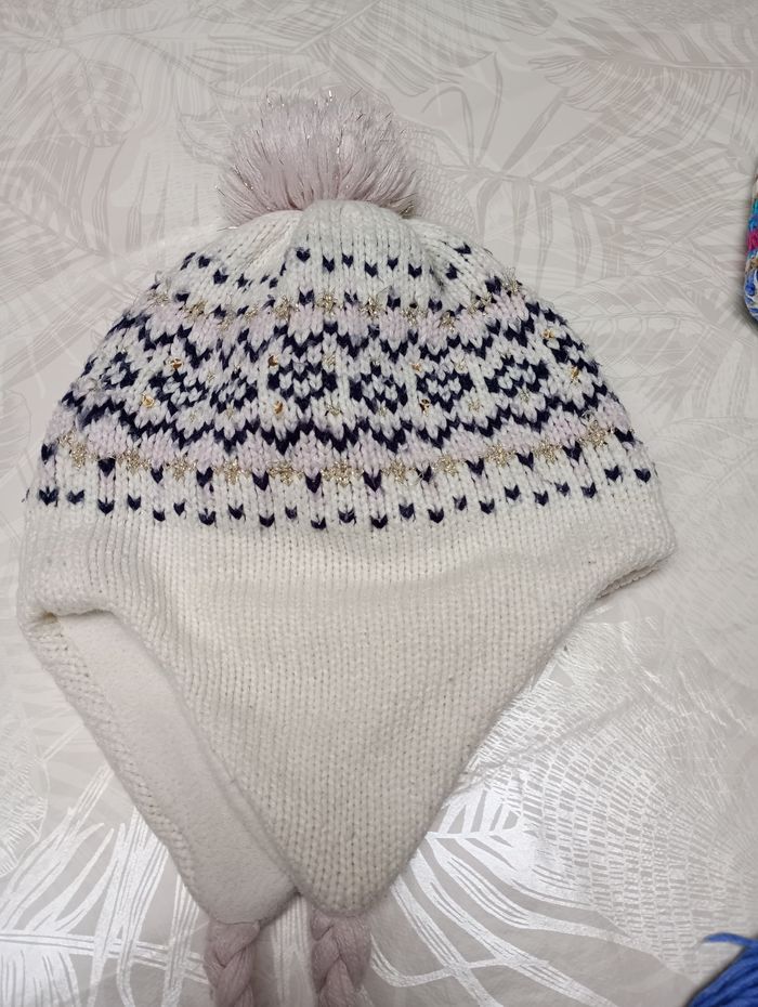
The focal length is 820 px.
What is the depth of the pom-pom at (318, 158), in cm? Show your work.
Edge pixels: (221, 181), (415, 171)
Actual span ≈ 8.2 cm
Span in the image = √((415 - 221)² + (181 - 171)²) = 194 px
Distance from the camera = focal length · actual span / span in the image = 820 · 8.2 / 194 = 34.7 cm
